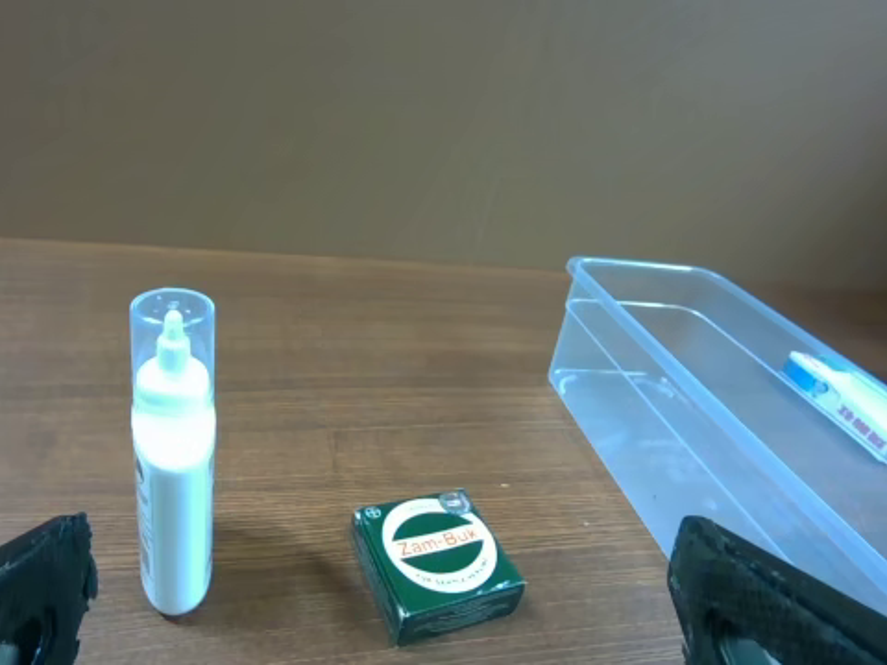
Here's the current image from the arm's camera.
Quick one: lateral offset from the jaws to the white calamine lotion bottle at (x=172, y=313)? Left 3.0 in
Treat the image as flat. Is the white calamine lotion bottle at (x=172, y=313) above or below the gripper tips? Above
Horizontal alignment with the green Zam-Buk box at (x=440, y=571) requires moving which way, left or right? Right
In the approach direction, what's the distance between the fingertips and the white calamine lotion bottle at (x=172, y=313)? 4.8 in
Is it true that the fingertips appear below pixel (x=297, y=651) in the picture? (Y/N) N
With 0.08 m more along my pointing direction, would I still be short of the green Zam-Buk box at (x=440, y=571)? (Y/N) Y
